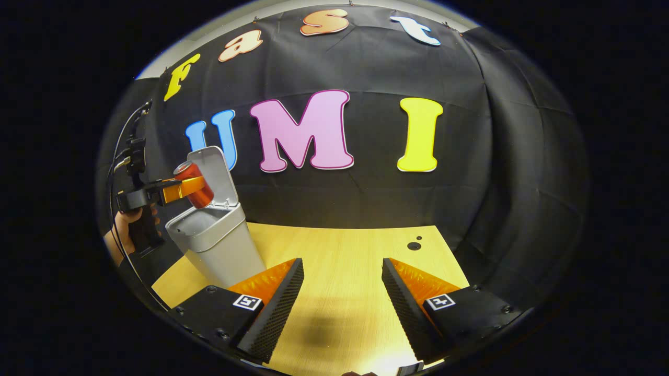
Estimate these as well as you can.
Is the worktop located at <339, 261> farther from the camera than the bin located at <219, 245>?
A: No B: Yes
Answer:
B
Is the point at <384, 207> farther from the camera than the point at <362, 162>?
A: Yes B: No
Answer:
A
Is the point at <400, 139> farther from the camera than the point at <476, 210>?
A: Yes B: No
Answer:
B
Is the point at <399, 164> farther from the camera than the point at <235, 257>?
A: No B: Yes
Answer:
B
